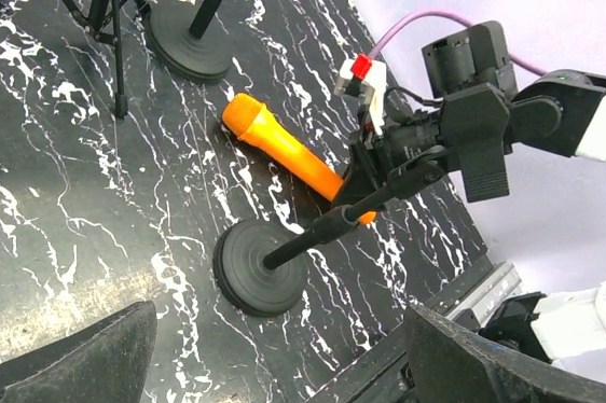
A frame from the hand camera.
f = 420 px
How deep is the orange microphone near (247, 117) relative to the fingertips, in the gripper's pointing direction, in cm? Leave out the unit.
34.4
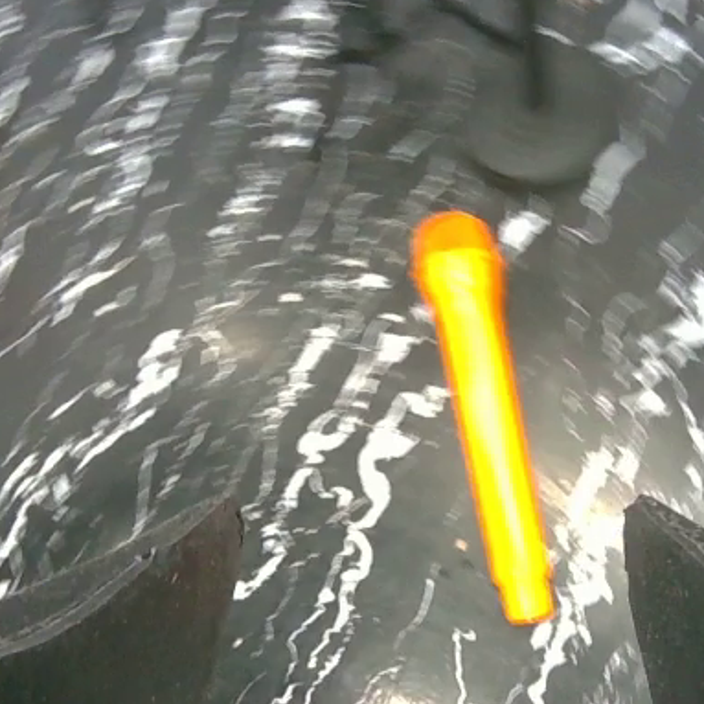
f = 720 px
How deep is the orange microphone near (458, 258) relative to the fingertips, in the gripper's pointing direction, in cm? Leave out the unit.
25.1
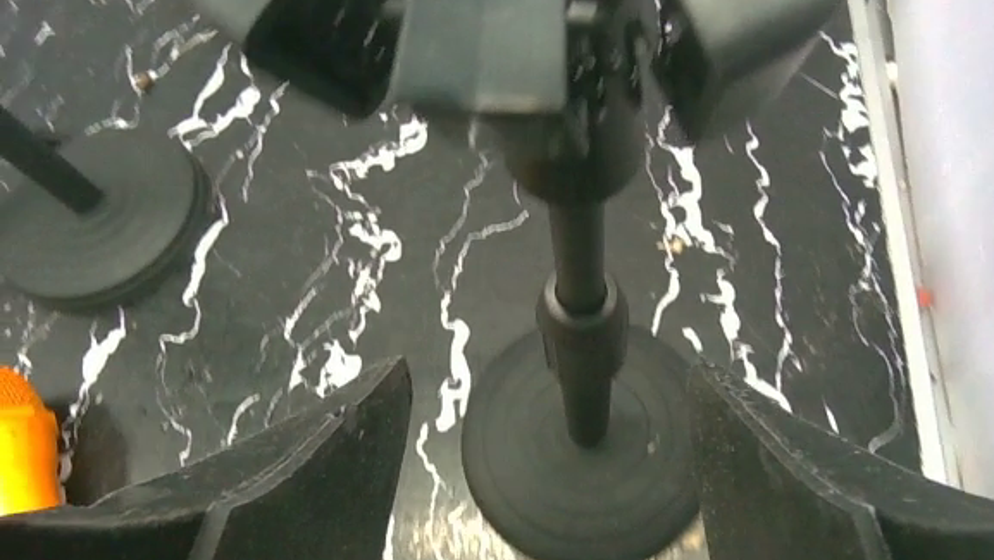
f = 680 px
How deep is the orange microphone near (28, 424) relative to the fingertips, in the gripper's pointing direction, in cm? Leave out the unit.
5.5
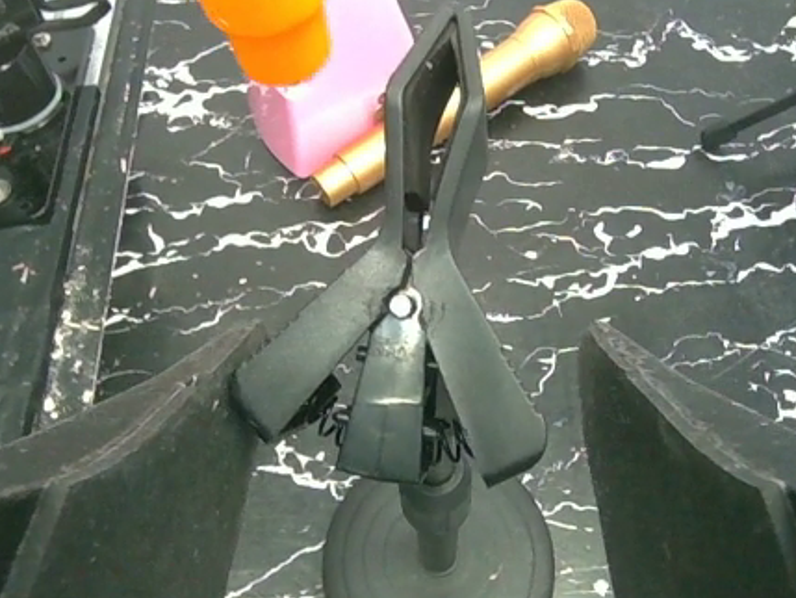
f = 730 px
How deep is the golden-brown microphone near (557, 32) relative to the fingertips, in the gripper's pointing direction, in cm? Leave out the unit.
35.3
